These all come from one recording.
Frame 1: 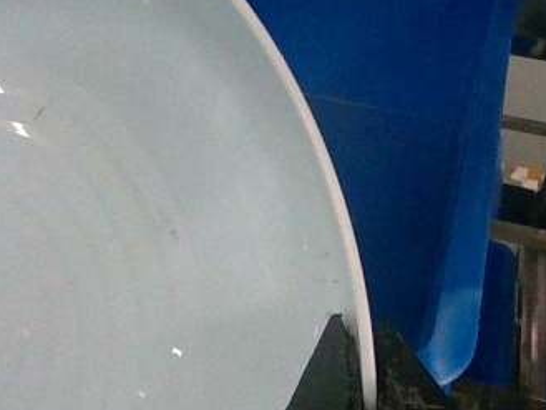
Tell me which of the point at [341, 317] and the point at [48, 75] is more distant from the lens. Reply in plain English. Of the point at [341, 317] and the point at [48, 75], the one sitting further away is the point at [48, 75].
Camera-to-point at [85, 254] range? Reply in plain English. The distance from the camera to the point at [85, 254] is 12.5 centimeters.
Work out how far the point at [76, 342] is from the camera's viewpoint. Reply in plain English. The distance from the camera to the point at [76, 342] is 12.5 centimeters.
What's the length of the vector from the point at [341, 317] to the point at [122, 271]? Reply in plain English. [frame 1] In the real scene, the point at [341, 317] and the point at [122, 271] are separated by 4.8 centimeters, point to point.
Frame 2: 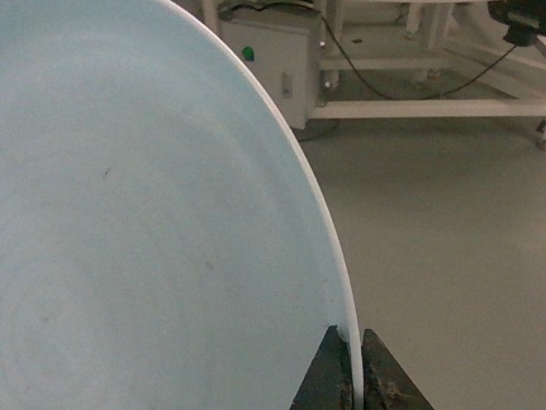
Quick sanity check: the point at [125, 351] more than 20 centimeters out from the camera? No.
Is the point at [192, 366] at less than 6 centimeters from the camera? No.
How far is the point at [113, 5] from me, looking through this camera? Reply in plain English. The point at [113, 5] sits 11.9 centimeters from the camera.
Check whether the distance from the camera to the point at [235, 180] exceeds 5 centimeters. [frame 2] Yes.
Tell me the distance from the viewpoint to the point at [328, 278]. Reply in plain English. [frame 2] The point at [328, 278] appears at a camera distance of 8.7 centimeters.
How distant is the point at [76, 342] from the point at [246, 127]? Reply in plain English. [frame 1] Taking depth into account, the point at [246, 127] and the point at [76, 342] are 5.3 centimeters apart.
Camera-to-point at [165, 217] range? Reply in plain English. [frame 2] The estimated depth of the point at [165, 217] from the camera is 12.4 centimeters.
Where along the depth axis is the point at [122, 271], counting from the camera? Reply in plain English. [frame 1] The point at [122, 271] has a depth from the camera of 12.2 centimeters.
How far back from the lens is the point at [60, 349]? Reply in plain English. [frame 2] In camera coordinates, the point at [60, 349] has a depth of 13.6 centimeters.
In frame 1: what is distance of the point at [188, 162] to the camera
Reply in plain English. The camera sees the point at [188, 162] at a depth of 11.4 centimeters.
